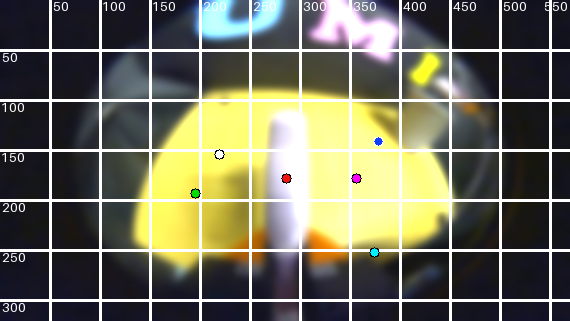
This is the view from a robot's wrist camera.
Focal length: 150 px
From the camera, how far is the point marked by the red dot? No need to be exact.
111 mm
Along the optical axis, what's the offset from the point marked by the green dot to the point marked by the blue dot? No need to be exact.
145 mm
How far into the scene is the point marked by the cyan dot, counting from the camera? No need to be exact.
192 mm
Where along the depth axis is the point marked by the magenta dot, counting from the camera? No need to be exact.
306 mm
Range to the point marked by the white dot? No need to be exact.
328 mm
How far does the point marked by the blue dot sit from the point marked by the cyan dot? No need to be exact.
381 mm
